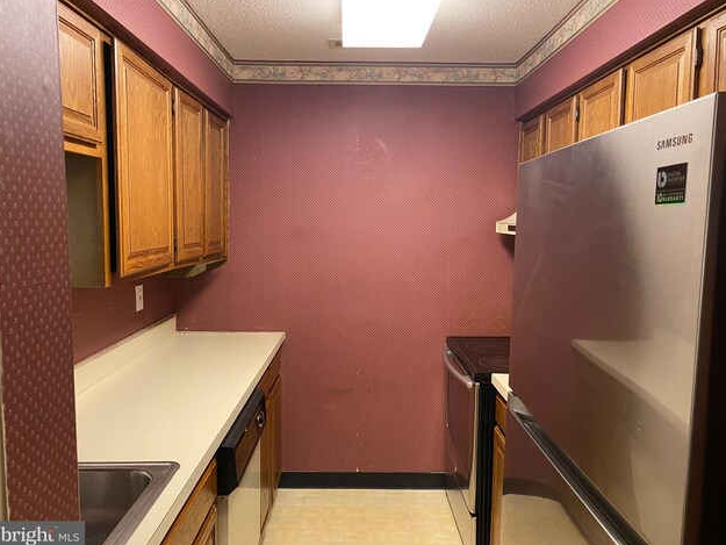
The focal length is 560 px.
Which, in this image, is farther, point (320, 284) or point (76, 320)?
point (320, 284)

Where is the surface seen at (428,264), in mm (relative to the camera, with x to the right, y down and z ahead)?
(367, -46, 3135)

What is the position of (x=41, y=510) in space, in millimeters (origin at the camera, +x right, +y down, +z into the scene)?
(-319, 236, 554)

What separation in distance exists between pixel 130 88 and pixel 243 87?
1365 millimetres

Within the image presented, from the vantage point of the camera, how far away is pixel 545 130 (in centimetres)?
266

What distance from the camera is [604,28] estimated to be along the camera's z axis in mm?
1951

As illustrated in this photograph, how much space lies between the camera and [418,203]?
3102mm

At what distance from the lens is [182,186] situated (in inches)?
88.8

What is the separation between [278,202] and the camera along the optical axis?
309 cm

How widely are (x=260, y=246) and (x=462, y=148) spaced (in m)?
1.25

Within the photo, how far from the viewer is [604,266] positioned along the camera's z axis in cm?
97

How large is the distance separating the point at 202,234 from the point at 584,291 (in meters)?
1.93

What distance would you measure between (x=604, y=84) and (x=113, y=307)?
6.95ft

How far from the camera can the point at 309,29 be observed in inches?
97.6

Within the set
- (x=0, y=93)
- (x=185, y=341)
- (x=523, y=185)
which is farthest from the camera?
(x=185, y=341)

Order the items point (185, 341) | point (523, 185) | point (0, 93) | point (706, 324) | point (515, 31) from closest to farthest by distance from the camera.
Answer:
1. point (0, 93)
2. point (706, 324)
3. point (523, 185)
4. point (515, 31)
5. point (185, 341)

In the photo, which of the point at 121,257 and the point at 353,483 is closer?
the point at 121,257

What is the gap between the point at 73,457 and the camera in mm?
635

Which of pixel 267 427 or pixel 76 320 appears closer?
pixel 76 320

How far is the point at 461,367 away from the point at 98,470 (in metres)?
1.70

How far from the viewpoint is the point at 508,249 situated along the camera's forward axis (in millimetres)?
3142

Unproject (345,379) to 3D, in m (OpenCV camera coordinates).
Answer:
(-0.10, 0.61, 3.19)

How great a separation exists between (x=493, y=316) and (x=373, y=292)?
699mm
